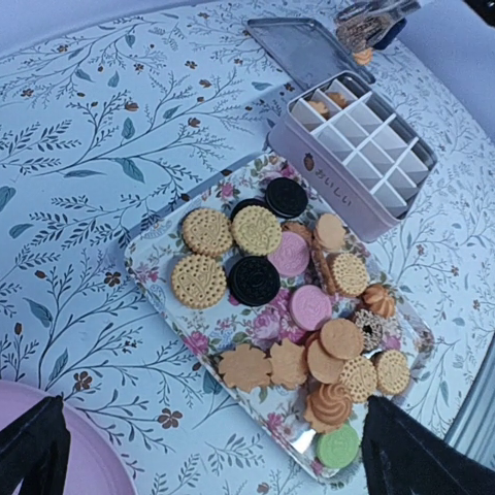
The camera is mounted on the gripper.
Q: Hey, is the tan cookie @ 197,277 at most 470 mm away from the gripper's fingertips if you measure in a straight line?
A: yes
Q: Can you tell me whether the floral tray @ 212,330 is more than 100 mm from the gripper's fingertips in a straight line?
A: yes
